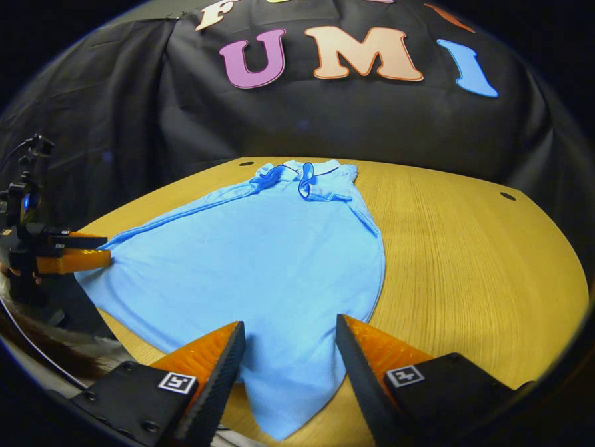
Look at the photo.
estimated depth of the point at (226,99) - 682 mm
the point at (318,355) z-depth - 129 mm
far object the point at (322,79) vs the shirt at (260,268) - the point at (322,79)
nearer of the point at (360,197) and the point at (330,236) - the point at (330,236)
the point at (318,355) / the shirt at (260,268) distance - 128 mm
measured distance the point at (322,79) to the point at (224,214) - 619 mm
